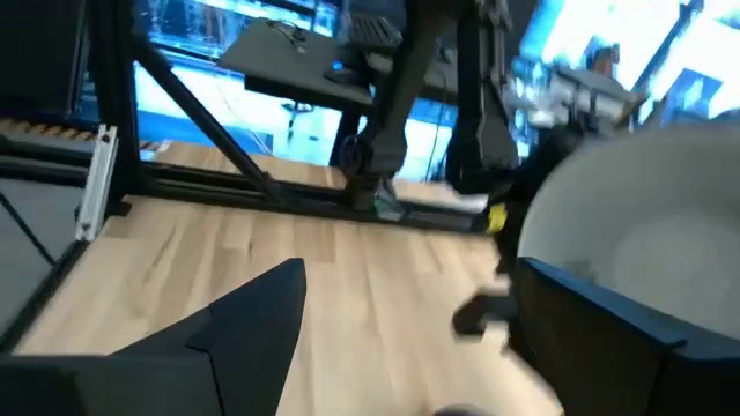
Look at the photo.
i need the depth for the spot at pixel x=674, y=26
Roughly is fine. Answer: 339cm
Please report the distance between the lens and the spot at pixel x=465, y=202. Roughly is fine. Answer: 82cm
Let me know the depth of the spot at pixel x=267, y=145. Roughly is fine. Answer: 258cm
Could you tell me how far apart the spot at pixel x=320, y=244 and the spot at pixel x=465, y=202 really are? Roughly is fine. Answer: 37cm
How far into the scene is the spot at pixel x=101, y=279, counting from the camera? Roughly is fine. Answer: 43cm
